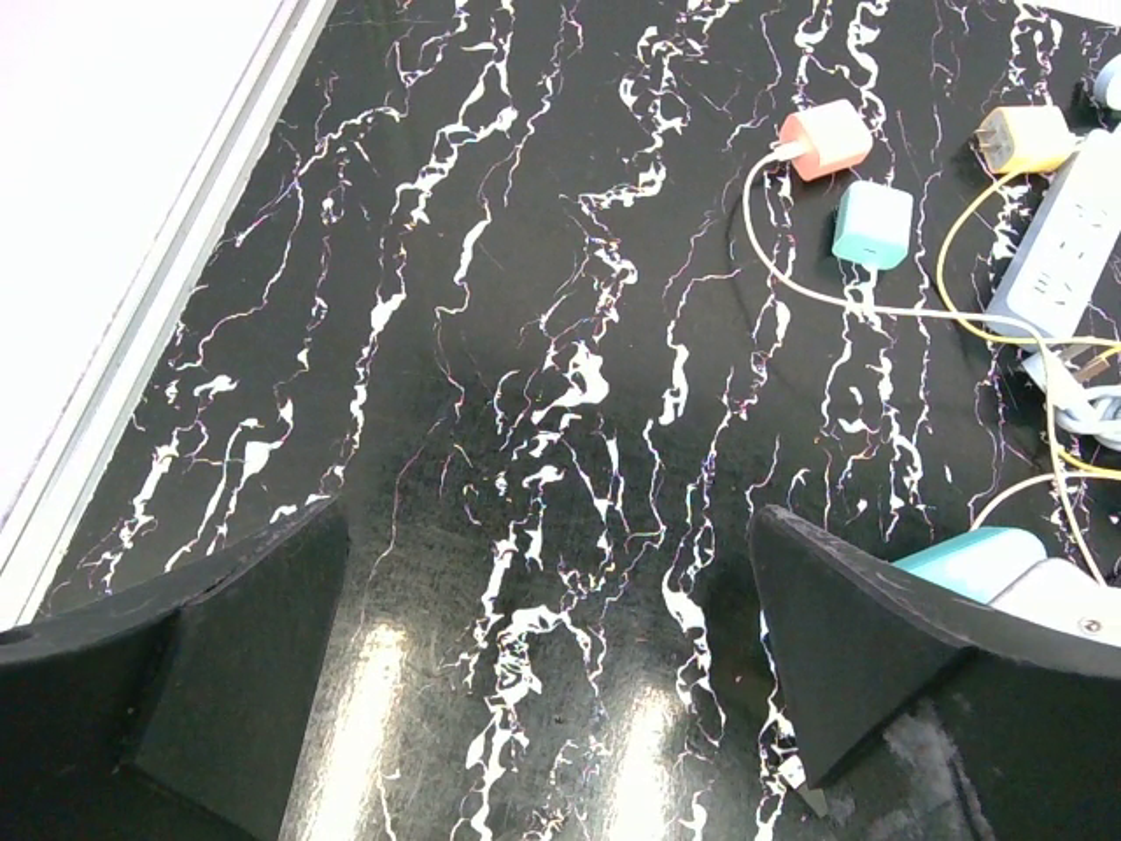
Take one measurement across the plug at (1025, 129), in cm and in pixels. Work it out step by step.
Actual size ~ 4.4 cm
Edge pixels: (1025, 106), (1025, 170)
Size in the image = 170 - 106 = 64 px
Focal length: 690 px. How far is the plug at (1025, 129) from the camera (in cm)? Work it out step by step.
Depth = focal length * actual size / size in the image = 690 * 4.4 / 64 = 47.4 cm
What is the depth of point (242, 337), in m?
0.391
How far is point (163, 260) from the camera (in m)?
0.407
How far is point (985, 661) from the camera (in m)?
0.071
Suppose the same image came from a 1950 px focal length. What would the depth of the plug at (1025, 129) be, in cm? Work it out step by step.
Depth = focal length * actual size / size in the image = 1950 * 4.4 / 64 = 134.1 cm
